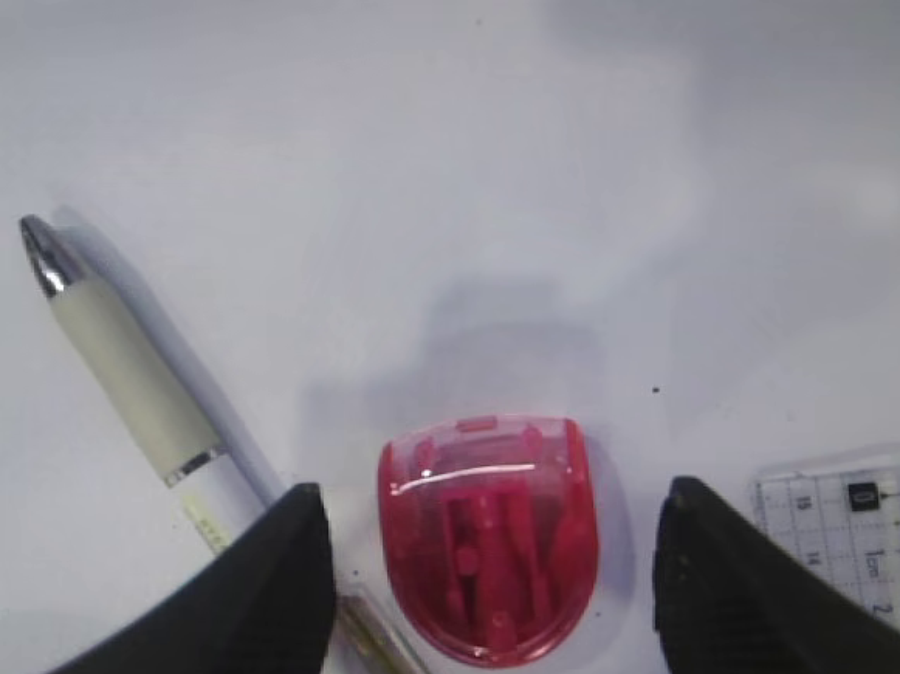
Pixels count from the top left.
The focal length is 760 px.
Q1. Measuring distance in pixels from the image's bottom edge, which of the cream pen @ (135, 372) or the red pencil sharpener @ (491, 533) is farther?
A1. The cream pen.

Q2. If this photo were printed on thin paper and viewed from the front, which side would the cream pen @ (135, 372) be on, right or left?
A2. Left.

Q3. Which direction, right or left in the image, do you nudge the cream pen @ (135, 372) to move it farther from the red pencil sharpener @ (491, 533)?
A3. Left.

